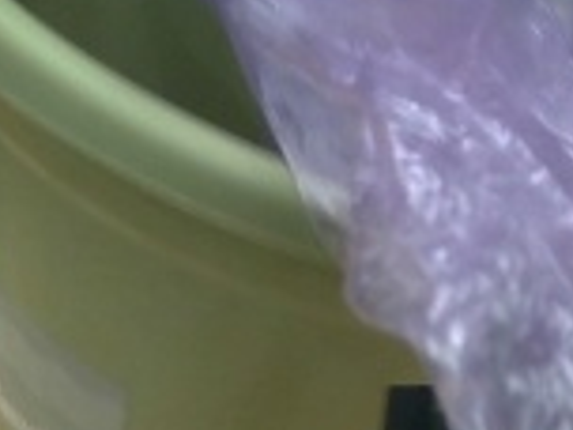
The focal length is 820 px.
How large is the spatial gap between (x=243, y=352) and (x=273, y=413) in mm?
18

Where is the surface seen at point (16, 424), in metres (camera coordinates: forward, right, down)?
(0.224, -0.067, 0.054)

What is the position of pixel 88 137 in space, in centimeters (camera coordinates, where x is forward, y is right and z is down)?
(12.7, -2.7, -1.1)

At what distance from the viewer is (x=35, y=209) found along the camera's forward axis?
163 mm

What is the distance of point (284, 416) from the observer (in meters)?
0.169

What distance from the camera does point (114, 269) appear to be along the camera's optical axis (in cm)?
15.8

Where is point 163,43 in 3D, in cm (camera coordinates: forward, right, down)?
(29.9, -4.0, -5.8)

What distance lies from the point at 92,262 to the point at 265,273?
0.122ft

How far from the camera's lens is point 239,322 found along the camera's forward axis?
153mm

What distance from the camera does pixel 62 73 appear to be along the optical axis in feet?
0.420

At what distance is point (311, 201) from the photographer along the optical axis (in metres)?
0.102

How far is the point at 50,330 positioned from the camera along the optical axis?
7.19 inches

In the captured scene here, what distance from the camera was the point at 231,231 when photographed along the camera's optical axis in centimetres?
12.5

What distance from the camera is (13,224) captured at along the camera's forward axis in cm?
17.2
